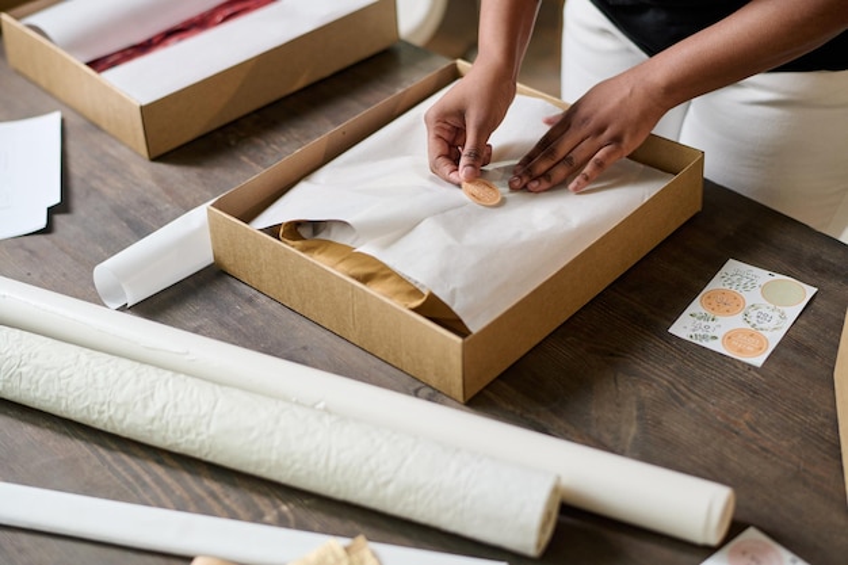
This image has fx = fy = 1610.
Q: Verify: width of the cardboard box near 416,329 > 0.2 m? Yes or no?
A: yes
Q: the sticker sheet near 744,312 how wide
A: about 0.10 m
Q: what length is the cardboard box near 416,329
A: about 0.42 m
